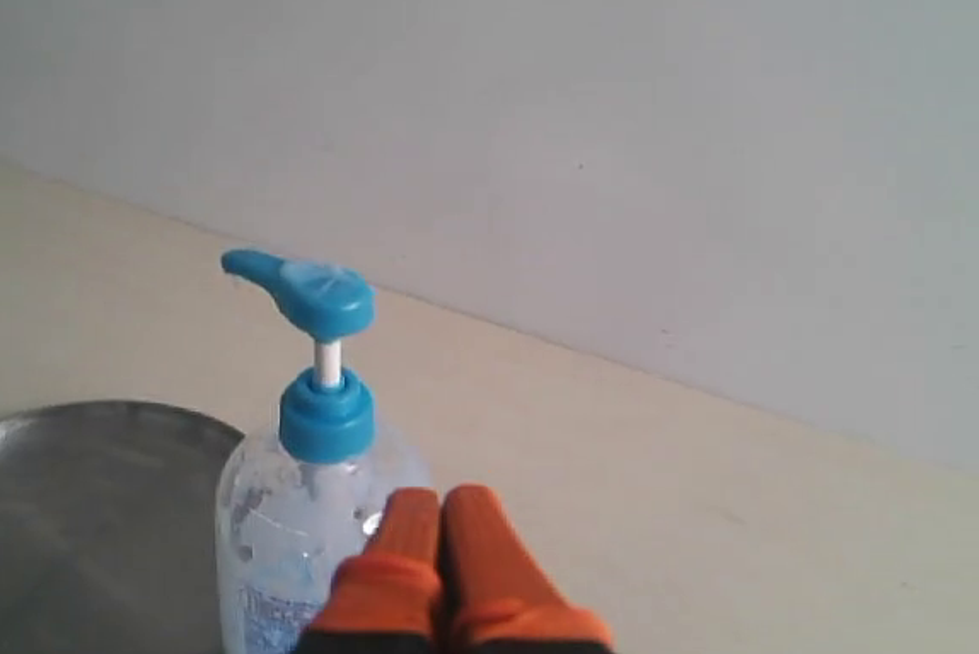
[request] Would moving right or moving left take the gripper toward the bottle?
[reply] Left.
[request] Assuming the bottle stays put, should the steel plate at pixel (52,589) be carried down or up in the picture to reach it?
[reply] Up.
[request] Is the end effector positioned to the left of the steel plate at pixel (52,589)?
[reply] No.
[request] The steel plate at pixel (52,589) is the goal; which way does the bottle move relative to the camera: farther or closer?
[reply] Farther.
